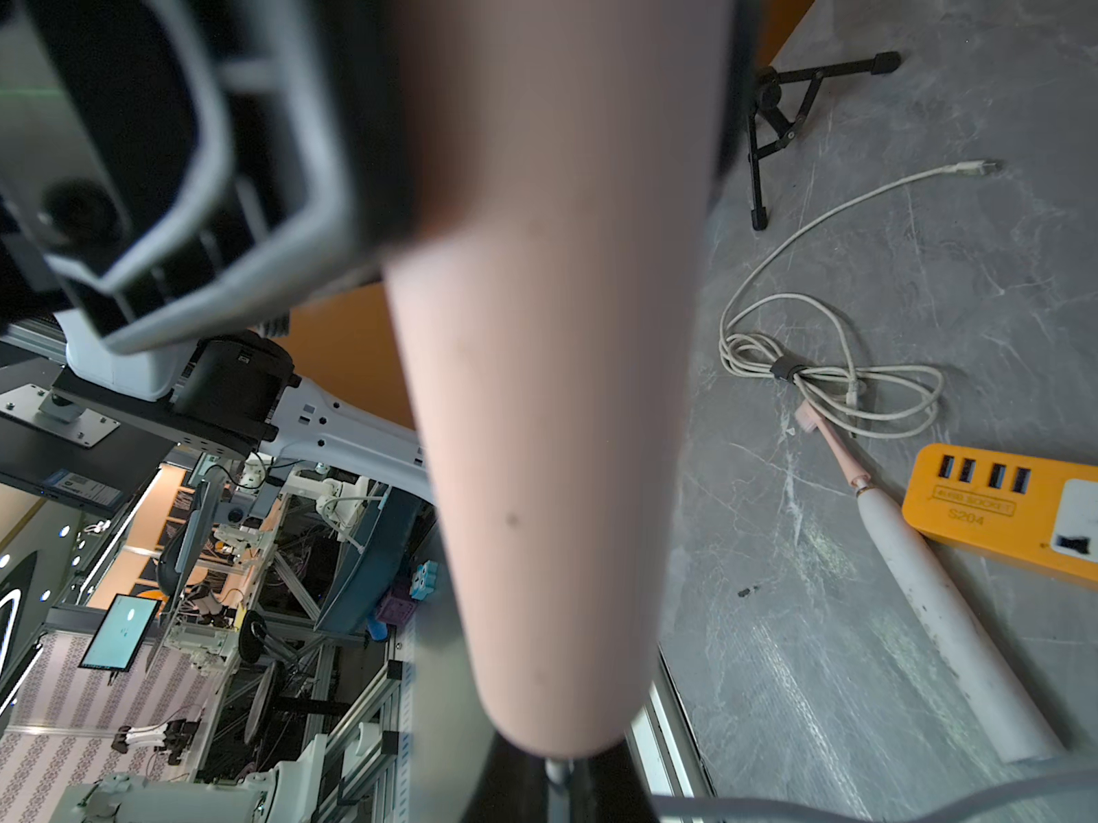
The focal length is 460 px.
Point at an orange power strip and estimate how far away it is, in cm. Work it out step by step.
Location: (1092, 538)
Edges: (1064, 578), (1096, 467)
Apparent size = √((1096 − 1064)² + (578 − 467)²) = 116 px
True size ≈ 5.1 cm
Distance = focal length × true size ÷ apparent size = 460 × 5.1 ÷ 116 = 20.2 cm
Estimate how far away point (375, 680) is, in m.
0.81
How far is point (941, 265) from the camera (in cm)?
33.4
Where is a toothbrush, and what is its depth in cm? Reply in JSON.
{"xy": [1020, 732], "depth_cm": 21.1}
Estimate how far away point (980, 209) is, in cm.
32.8
